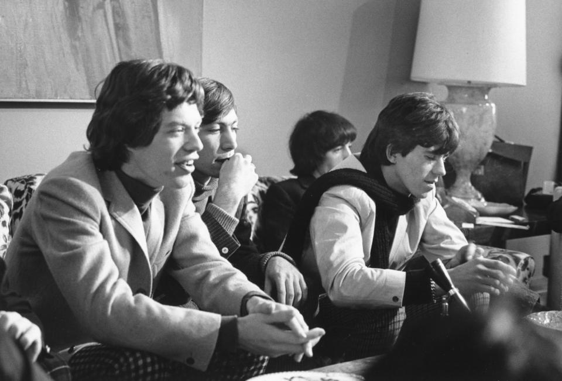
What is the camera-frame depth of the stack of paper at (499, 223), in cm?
306.2
